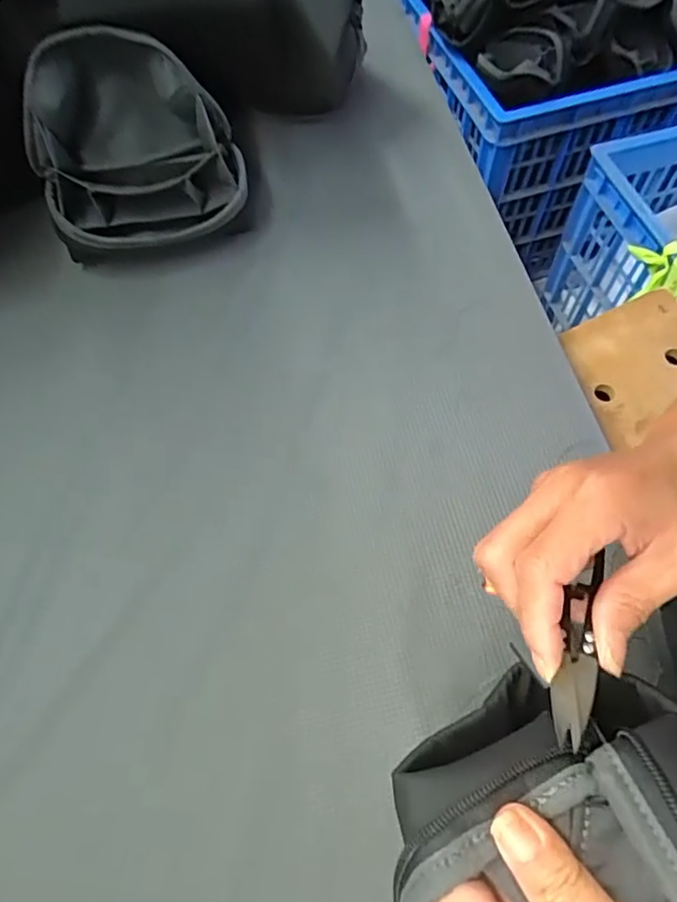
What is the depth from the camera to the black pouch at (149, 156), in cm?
48.4
